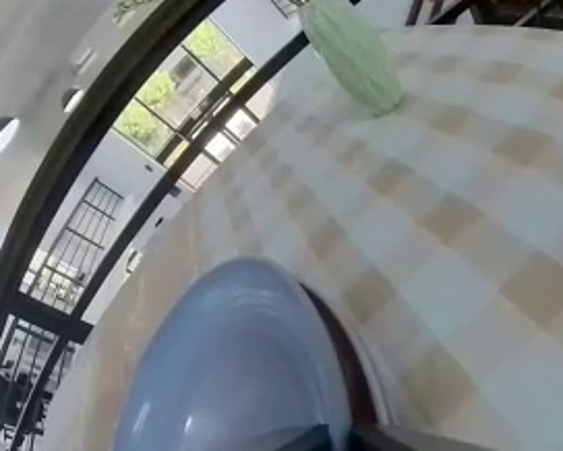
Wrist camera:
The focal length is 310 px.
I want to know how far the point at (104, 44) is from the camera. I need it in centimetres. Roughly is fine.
517
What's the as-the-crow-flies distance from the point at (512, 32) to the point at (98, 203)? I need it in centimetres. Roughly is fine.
785
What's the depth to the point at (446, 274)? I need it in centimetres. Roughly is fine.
16
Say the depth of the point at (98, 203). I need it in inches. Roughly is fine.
268
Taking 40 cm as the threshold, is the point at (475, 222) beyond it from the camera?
no
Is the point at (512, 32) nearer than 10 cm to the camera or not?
no
